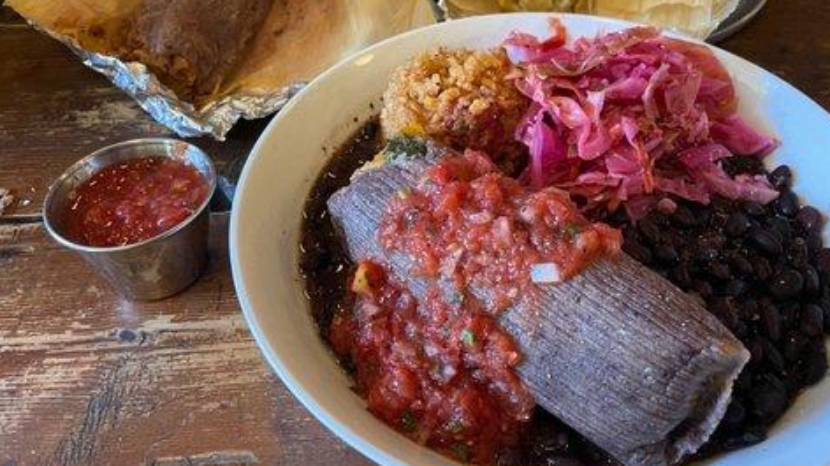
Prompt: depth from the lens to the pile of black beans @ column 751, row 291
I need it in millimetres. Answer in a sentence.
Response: The range from the camera to the pile of black beans @ column 751, row 291 is 413 mm.

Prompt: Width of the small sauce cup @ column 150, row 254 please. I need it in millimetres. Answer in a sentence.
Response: The width across the small sauce cup @ column 150, row 254 works out to 62 mm.

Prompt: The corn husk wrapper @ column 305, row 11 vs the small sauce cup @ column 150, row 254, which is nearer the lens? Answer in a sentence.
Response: In the comparison between the corn husk wrapper @ column 305, row 11 and the small sauce cup @ column 150, row 254, the closer to the camera is the small sauce cup.

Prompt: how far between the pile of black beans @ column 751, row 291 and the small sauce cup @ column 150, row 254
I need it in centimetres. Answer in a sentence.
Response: Measured point to point, the pile of black beans @ column 751, row 291 and the small sauce cup @ column 150, row 254 are 21.8 cm apart.

